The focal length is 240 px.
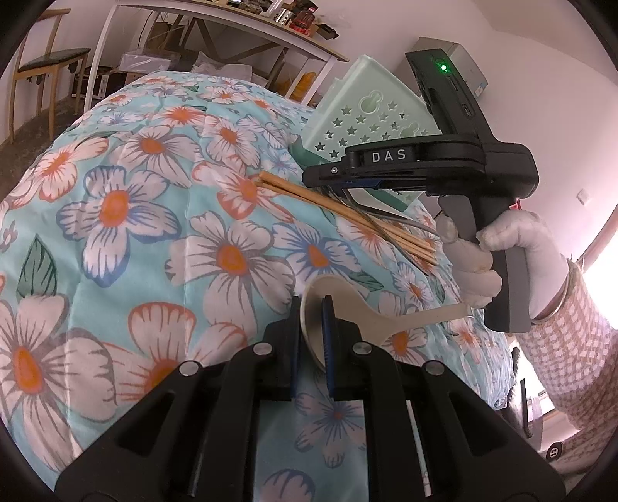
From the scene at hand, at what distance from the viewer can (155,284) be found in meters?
0.081

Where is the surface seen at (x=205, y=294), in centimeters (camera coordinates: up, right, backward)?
(-2.0, -4.4, -9.2)

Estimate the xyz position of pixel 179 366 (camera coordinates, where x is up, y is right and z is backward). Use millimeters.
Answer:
(-40, -44, -63)

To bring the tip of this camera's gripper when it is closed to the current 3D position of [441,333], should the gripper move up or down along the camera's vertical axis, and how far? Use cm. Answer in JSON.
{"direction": "down", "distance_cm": 4.1}

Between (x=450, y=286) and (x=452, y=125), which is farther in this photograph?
(x=450, y=286)

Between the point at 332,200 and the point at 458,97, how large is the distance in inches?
5.45

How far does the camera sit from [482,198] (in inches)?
5.02

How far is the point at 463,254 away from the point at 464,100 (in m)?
0.103

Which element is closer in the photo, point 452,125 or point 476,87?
point 452,125

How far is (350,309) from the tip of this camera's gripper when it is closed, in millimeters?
23

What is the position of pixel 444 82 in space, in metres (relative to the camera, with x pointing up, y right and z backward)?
(0.104, 0.085, -0.107)

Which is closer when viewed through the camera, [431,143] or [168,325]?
[168,325]

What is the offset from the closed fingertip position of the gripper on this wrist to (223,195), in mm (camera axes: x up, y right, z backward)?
(66, -53, -6)

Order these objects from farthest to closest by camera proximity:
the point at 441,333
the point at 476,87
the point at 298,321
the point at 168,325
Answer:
the point at 476,87
the point at 441,333
the point at 298,321
the point at 168,325

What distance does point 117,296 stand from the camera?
6.7 cm

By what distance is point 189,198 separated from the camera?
0.388 ft

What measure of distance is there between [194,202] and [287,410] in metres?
0.113

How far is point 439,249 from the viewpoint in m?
0.315

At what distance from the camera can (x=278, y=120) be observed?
11.39 inches

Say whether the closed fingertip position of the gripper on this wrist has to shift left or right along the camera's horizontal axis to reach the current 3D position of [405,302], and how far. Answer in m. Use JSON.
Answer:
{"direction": "right", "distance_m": 0.073}

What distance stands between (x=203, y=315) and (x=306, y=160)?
8.11 inches

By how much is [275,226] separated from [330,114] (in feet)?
0.466

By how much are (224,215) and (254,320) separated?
2.45 inches

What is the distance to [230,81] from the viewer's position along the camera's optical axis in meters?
0.302

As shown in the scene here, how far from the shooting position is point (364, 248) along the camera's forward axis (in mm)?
188

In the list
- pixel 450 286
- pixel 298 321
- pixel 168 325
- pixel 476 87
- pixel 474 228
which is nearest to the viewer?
pixel 168 325

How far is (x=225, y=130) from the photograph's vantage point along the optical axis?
0.578 ft
